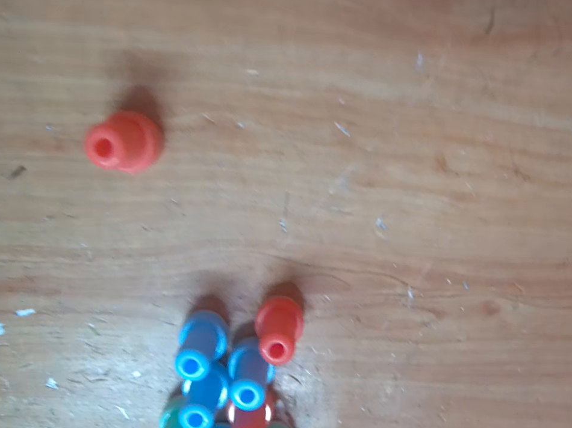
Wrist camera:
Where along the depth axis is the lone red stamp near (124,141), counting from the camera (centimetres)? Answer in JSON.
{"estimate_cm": 16.8}

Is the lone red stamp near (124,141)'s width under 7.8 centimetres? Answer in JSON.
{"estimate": true}

